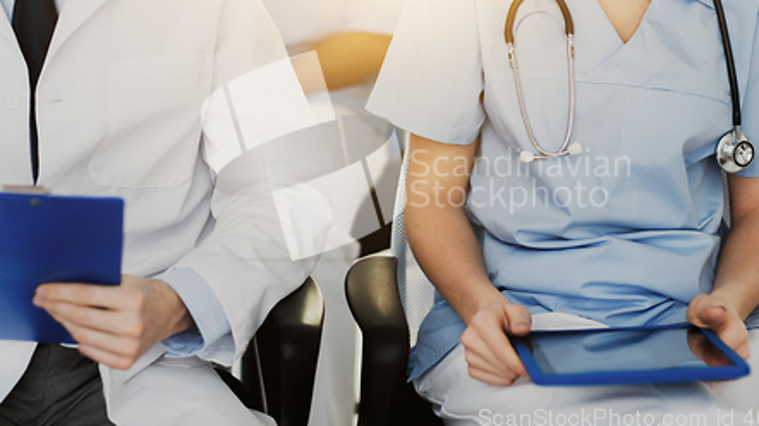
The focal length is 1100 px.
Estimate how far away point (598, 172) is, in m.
1.185
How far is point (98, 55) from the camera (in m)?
1.175
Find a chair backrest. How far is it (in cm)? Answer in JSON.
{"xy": [423, 287], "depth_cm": 130.1}
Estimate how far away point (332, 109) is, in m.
1.476
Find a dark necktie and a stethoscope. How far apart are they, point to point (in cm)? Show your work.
Dark necktie: at (33, 14), depth ≈ 115.0 cm
Stethoscope: at (728, 145), depth ≈ 118.4 cm
Offset across the image ≈ 74.7 cm
Depth offset = 118.4 − 115.0 = 3.4 cm
Distance = √(offset across the image² + depth offset²) = √(74.7² + 3.4²) = 74.8 cm
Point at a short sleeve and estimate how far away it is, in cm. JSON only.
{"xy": [435, 59], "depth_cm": 122.4}
